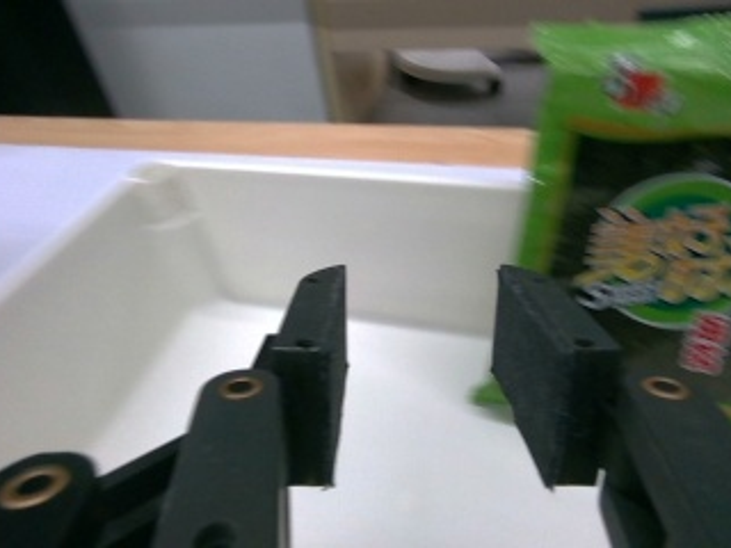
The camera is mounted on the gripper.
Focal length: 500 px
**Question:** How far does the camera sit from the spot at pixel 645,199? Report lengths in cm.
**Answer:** 14.9 centimeters.

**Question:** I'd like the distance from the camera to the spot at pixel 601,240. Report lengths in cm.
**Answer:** 15.8 centimeters.

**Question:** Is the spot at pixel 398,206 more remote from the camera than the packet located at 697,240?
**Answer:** Yep.

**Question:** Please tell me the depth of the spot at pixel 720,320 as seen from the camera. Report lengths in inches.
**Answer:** 6.1 inches.

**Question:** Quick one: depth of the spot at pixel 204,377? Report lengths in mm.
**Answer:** 236 millimeters.

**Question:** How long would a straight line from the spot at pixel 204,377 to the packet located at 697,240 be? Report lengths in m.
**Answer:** 0.207 meters.

